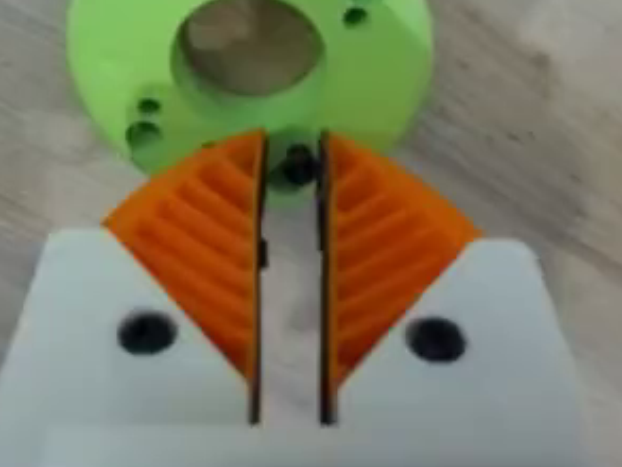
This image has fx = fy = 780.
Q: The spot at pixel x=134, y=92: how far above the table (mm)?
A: Approx. 32 millimeters.
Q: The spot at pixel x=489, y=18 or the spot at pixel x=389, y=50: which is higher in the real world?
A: The spot at pixel x=389, y=50.
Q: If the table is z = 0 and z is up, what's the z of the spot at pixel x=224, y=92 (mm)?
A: Approx. 17 millimeters.
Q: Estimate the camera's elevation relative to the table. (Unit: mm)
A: Approx. 188 millimeters.
